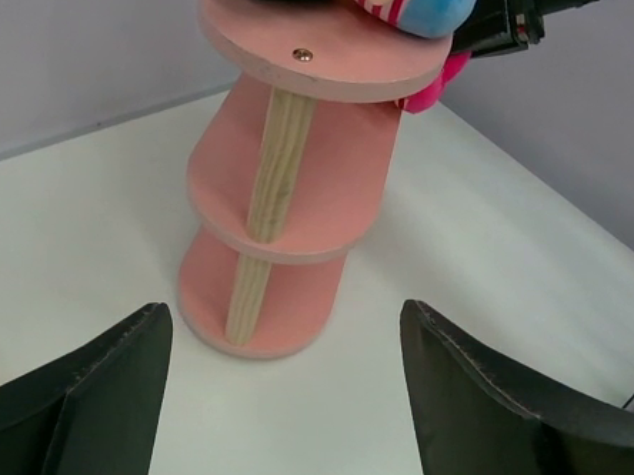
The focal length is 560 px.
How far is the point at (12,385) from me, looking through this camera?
roughly 8.6 centimetres

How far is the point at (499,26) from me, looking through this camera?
roughly 55.6 centimetres

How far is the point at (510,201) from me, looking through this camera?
roughly 86.7 centimetres

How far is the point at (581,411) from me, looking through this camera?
roughly 7.7 centimetres

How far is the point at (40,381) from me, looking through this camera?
roughly 8.8 centimetres

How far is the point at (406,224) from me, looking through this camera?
roughly 78.5 centimetres

